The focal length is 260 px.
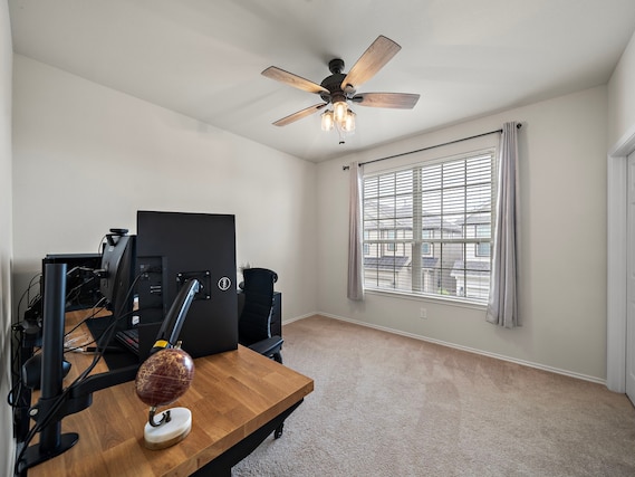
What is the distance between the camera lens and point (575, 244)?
2.55 m

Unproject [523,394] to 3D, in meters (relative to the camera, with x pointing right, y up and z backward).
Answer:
(1.79, -1.35, -2.26)

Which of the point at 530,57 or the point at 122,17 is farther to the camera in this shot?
the point at 530,57

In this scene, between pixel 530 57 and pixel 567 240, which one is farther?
pixel 567 240

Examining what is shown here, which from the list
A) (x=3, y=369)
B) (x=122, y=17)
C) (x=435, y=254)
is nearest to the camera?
(x=3, y=369)

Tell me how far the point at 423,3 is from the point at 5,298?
9.68ft

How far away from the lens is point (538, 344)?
2.72m

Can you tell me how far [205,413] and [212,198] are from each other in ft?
9.60

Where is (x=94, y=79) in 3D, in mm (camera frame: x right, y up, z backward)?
(-2015, 1433, -2418)

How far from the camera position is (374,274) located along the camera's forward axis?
414 centimetres

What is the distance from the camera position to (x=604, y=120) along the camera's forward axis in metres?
2.42

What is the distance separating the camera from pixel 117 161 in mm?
2611

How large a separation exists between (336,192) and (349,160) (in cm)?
58

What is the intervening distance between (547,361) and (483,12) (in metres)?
3.16

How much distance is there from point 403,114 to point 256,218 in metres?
2.37

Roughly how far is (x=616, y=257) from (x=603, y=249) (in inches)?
7.2

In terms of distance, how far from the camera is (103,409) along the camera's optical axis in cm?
85

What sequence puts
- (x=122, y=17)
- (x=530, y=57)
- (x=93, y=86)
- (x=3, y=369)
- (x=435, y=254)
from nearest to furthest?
(x=3, y=369) < (x=122, y=17) < (x=530, y=57) < (x=93, y=86) < (x=435, y=254)

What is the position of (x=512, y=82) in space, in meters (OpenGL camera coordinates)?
(1.79, 1.43, -2.40)

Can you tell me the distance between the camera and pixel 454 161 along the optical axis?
10.9 feet

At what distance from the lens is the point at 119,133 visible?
262cm

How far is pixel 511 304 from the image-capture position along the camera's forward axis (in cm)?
277

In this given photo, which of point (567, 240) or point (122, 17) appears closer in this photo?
point (122, 17)
